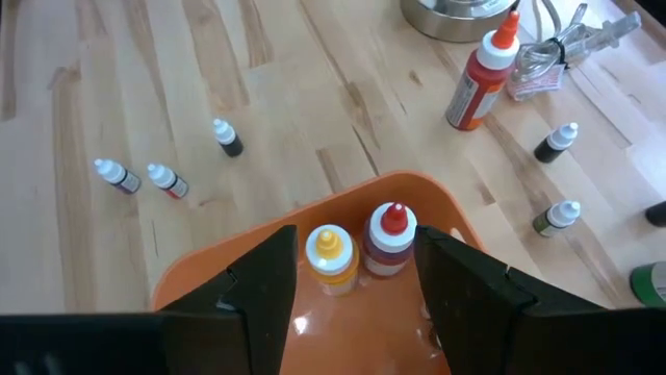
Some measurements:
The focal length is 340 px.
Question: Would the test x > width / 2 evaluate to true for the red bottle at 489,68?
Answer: Yes.

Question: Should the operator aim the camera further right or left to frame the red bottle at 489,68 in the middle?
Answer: Right.

